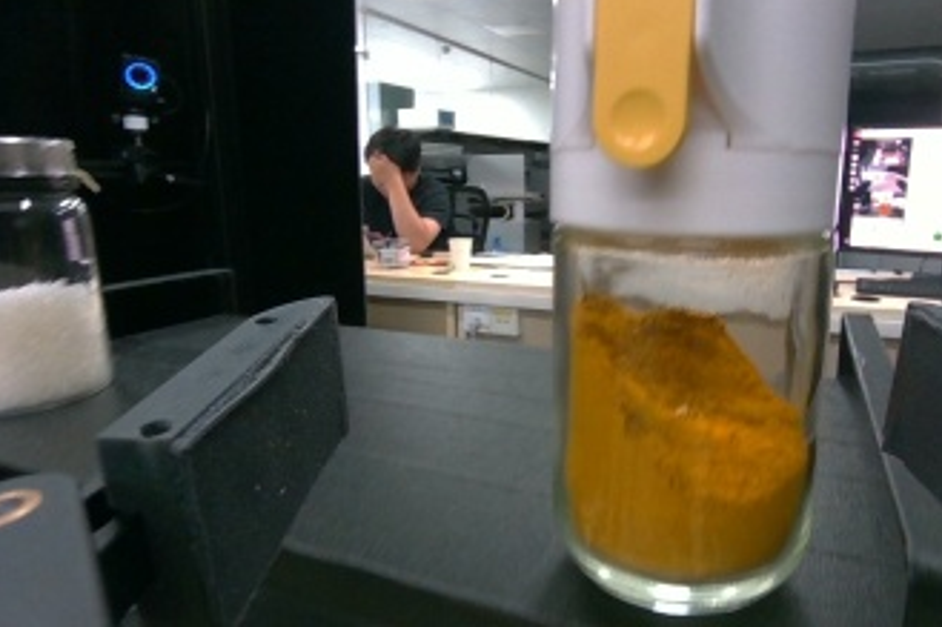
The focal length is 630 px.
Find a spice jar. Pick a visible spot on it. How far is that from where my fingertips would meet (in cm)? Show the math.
Where the fingertips would meet: at (604, 320), depth ≈ 11.2 cm
Spice jar: at (30, 362), depth ≈ 24.6 cm
Forward = object depth - fingertip depth = 24.6 - 11.2 = 13.4 cm
Right of the fingertips ≈ -21.8 cm
Down from the fingertips ≈ 2.5 cm
Total distance = √(forward² + right² + down²) = √(13.4² + (-21.8)² + 2.5²) = 25.7 cm
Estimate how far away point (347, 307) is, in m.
1.36
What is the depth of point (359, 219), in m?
1.33
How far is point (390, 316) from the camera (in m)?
1.74
